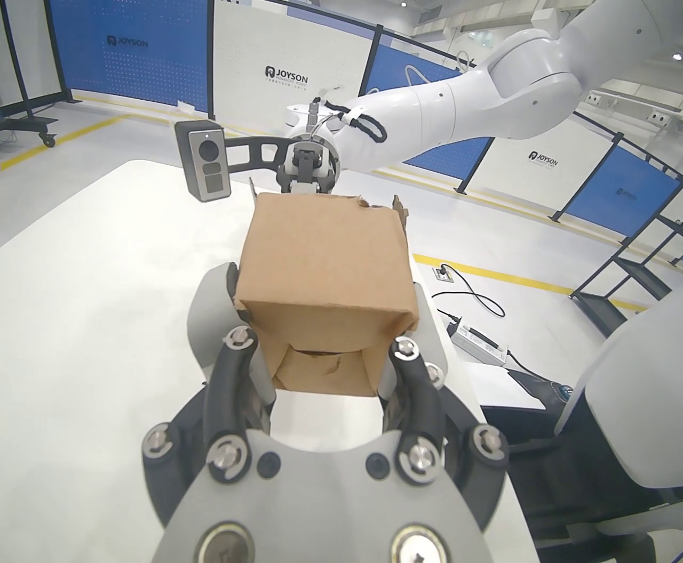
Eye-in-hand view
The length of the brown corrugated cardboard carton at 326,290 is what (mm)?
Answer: I'd guess 99 millimeters.
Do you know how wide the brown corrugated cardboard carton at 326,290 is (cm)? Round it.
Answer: 7 centimeters, roughly.
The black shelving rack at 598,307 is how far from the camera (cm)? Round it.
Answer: 171 centimeters.
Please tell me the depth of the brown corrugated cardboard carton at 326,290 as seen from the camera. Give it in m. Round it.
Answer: The brown corrugated cardboard carton at 326,290 sits about 0.10 meters away.
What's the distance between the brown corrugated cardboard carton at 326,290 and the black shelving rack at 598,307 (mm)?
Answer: ~2540 millimeters
